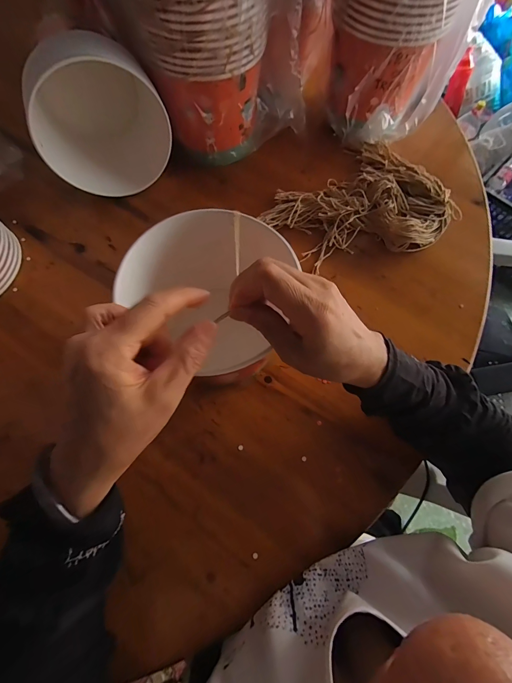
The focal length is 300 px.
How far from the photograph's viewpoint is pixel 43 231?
17.50 inches

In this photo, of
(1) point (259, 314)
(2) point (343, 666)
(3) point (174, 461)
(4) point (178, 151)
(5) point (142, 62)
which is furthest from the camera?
(4) point (178, 151)

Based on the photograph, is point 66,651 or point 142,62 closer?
point 66,651

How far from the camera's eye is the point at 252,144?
0.486 m

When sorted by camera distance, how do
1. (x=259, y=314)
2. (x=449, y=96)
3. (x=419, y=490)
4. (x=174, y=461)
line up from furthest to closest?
(x=449, y=96) → (x=419, y=490) → (x=174, y=461) → (x=259, y=314)

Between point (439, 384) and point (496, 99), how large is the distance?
6.233ft

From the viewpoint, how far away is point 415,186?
45.0 centimetres

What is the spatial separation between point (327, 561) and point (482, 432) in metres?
0.187

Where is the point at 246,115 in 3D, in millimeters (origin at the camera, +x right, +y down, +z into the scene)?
(-13, -327, 440)

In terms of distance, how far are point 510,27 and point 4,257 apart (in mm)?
2469

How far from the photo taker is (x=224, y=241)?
11.71 inches

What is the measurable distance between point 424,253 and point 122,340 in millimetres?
435

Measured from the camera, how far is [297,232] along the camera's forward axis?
451 mm

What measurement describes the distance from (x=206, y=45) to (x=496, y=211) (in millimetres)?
1281

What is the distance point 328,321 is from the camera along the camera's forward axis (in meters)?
0.191

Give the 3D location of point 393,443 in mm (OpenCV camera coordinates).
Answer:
(153, 113, 339)

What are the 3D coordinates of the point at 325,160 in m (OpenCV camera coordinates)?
(0.116, -0.300, 0.504)

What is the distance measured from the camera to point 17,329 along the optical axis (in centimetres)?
38.6

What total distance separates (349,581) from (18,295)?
20.00 inches

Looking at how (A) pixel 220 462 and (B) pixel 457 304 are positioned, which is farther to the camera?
(B) pixel 457 304

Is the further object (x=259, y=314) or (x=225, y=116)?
(x=225, y=116)

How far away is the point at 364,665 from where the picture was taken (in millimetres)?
242

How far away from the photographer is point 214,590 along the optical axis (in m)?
0.296
